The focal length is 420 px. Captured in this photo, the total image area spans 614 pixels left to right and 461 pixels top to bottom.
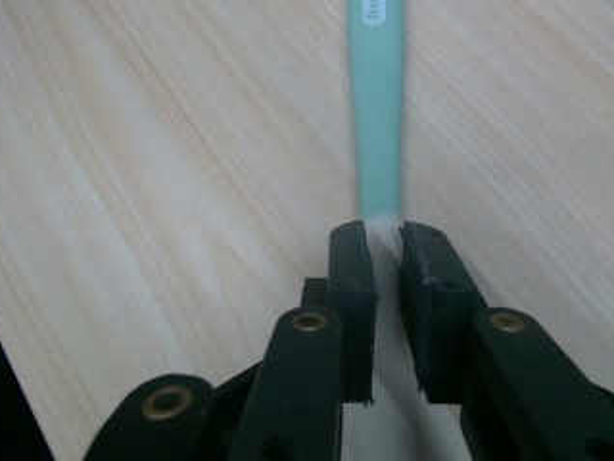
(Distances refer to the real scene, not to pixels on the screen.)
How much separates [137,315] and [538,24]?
0.150 metres

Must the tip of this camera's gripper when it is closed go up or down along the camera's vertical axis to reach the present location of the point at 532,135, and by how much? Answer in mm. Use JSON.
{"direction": "up", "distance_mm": 34}

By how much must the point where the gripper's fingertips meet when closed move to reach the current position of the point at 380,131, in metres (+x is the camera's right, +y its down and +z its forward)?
(0.002, -0.035, 0.008)

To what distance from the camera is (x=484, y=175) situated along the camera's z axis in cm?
11.5

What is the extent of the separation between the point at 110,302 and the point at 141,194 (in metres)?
0.032

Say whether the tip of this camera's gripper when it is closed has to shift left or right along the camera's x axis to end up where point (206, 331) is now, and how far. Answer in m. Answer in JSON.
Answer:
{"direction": "left", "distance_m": 0.047}

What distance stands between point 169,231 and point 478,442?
0.320ft

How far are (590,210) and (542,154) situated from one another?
0.020 meters

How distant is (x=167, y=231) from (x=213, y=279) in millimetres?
21

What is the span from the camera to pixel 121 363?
0.119 metres

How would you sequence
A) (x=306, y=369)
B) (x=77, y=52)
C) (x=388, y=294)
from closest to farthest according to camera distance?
(x=306, y=369), (x=388, y=294), (x=77, y=52)

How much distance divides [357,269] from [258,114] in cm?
7.4

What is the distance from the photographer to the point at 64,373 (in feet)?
0.395

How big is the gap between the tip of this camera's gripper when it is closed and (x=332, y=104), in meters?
0.050

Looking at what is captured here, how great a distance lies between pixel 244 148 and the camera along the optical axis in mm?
129

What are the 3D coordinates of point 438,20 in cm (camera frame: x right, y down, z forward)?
(4.2, -6.8, 13.0)

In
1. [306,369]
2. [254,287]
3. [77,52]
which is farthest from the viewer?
[77,52]

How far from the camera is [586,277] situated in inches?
4.10

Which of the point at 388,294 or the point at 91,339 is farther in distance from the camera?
the point at 91,339

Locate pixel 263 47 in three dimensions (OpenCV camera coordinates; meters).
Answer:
(-0.014, -0.060, 0.137)

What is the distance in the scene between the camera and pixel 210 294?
0.119 meters

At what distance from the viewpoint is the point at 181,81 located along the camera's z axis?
13.9cm

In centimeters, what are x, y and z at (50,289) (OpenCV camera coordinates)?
(-7.4, 1.7, 12.8)

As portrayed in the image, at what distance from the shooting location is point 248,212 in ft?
0.406

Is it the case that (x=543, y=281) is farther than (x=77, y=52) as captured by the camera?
No

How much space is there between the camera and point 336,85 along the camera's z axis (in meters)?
0.130
